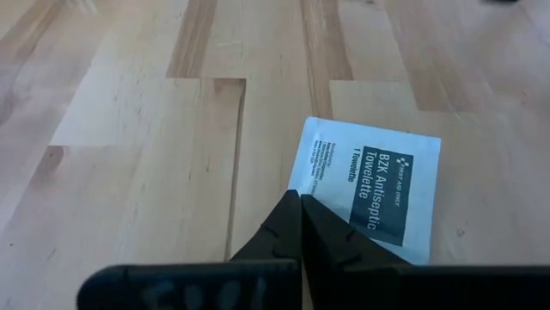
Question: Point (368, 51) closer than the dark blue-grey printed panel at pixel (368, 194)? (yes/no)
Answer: no

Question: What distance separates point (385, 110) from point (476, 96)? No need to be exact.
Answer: They're about 4 cm apart.

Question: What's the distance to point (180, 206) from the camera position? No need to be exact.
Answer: Its depth is about 10 cm.

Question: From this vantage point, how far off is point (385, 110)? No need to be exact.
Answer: It's 12 cm away.

